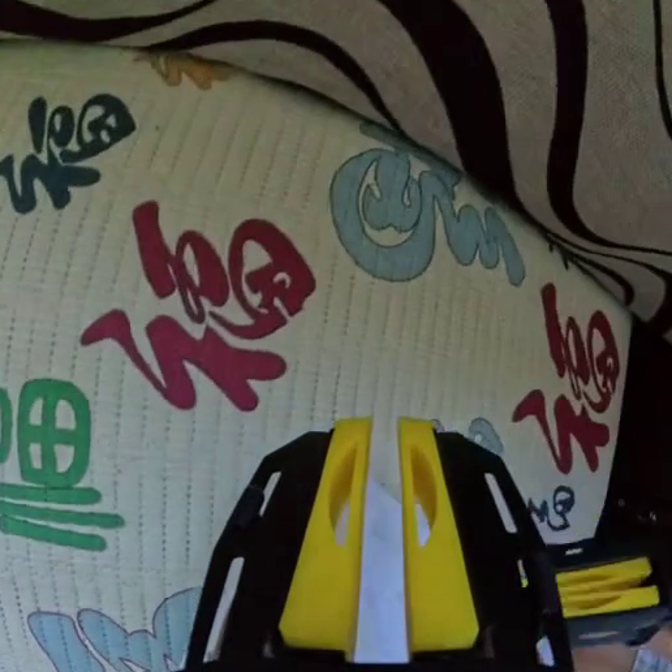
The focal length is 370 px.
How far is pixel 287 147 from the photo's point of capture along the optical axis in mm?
218

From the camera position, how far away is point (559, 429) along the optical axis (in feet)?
0.967

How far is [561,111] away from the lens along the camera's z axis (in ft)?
0.570

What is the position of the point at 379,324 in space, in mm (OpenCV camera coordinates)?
(27, -7, 232)

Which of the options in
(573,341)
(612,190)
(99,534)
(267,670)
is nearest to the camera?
(267,670)

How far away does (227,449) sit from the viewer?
7.39 inches

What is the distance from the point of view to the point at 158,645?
0.489 ft

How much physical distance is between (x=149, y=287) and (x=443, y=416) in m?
0.202

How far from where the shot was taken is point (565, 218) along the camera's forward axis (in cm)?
25.0

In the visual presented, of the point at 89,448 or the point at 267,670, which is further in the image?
the point at 89,448

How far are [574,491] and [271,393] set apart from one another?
0.326 meters

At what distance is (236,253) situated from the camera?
0.663ft

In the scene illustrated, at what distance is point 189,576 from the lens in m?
0.166

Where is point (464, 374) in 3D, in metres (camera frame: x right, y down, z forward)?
(0.093, 0.026, 0.254)

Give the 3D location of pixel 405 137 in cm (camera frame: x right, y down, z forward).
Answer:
(4.6, -14.7, 25.0)

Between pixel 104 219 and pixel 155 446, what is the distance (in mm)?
122

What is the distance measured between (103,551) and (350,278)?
0.212 metres

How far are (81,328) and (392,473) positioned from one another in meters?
0.201

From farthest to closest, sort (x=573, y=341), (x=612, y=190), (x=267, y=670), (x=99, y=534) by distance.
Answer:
(x=573, y=341) → (x=612, y=190) → (x=99, y=534) → (x=267, y=670)

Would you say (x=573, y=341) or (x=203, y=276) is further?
(x=573, y=341)

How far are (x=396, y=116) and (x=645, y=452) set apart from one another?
0.548 meters

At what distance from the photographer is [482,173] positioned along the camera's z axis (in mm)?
242
